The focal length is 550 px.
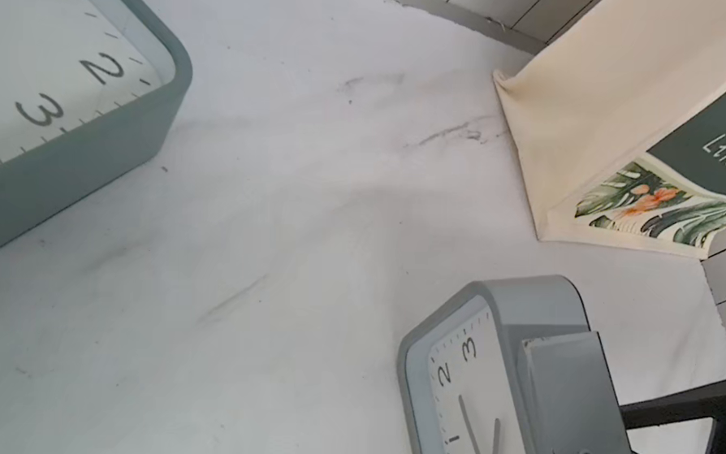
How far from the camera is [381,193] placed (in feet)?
1.02

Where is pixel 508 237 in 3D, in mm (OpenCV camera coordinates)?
(97, 6, 355)

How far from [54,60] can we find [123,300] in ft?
0.24

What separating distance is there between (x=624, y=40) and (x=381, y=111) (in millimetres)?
167

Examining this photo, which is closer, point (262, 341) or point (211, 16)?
point (262, 341)

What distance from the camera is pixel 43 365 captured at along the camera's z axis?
0.21 m

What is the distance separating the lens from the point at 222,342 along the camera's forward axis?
23.5cm

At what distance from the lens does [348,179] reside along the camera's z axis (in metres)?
0.30

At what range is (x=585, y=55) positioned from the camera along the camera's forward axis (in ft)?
1.20

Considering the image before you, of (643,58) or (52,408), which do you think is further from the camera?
(643,58)

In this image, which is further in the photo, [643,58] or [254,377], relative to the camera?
[643,58]

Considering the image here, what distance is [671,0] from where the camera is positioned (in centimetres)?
32.3

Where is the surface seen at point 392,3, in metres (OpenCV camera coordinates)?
(0.025, -0.135, 0.386)

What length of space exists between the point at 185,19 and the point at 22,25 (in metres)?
0.09

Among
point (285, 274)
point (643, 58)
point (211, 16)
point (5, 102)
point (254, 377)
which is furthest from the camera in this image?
point (643, 58)

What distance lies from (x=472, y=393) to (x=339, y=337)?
7.2cm

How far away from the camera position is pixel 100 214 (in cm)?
23.5

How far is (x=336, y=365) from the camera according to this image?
253 millimetres

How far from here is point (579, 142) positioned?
1.172 feet

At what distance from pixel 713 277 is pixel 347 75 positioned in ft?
1.58

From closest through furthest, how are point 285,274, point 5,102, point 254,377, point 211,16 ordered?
point 5,102 < point 254,377 < point 285,274 < point 211,16

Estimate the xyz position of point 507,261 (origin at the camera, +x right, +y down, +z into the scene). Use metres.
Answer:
(0.093, 0.021, 0.345)

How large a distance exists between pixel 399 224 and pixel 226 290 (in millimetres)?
100
